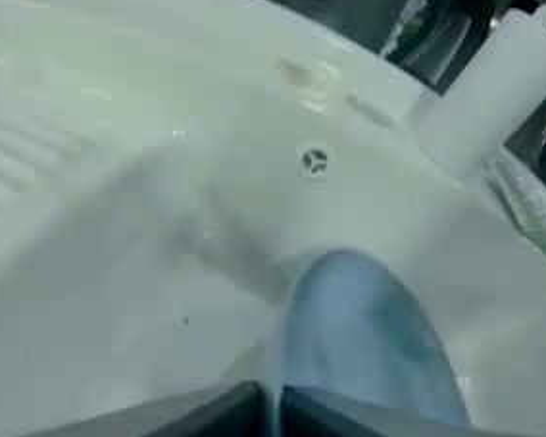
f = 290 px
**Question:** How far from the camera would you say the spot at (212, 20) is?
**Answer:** 20.6 cm

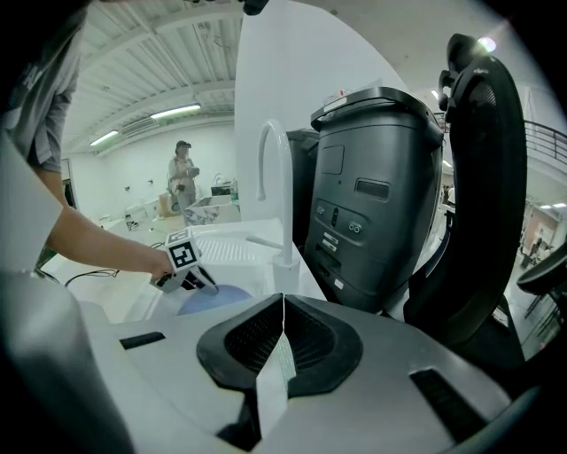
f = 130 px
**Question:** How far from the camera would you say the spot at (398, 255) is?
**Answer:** 39.5 cm

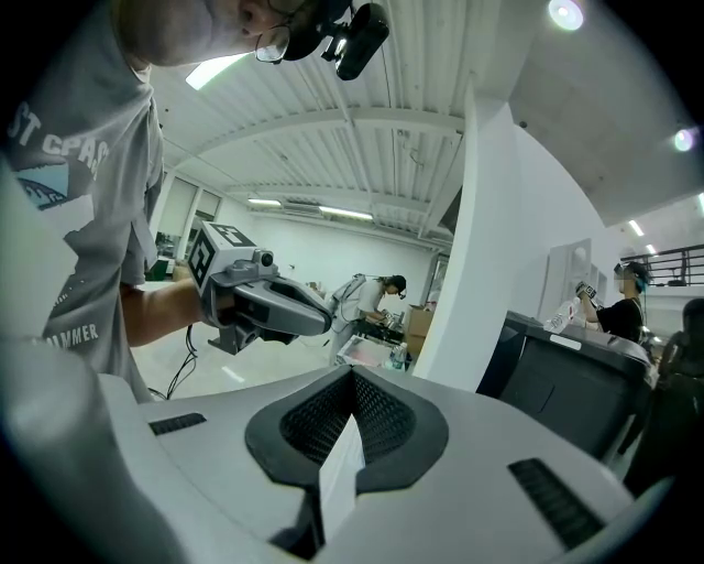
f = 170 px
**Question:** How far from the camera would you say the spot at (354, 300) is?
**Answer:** 195.6 cm

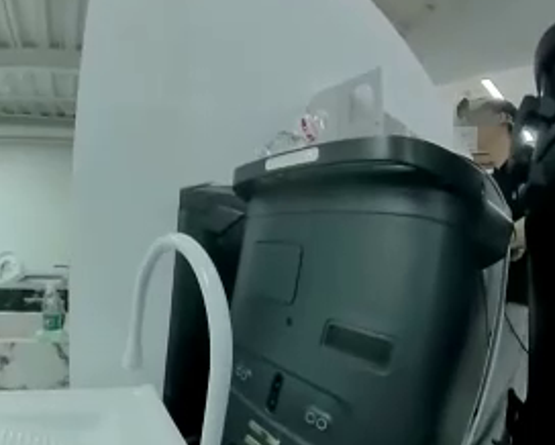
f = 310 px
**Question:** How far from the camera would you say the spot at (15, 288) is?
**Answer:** 125.6 cm

